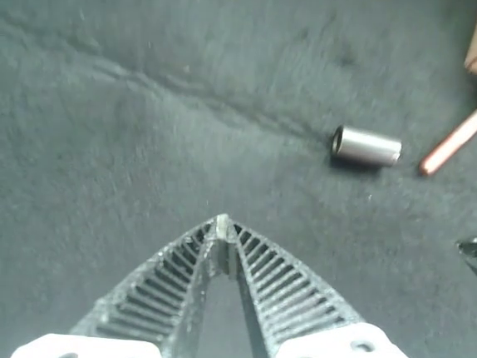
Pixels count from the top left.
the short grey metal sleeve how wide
My estimate is 0.7 inches.

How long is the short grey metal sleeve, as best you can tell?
1.4 inches, roughly.

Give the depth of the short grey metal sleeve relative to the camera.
That's 7.9 inches.

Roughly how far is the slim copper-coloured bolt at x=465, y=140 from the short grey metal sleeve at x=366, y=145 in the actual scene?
Estimated: 2.3 inches.

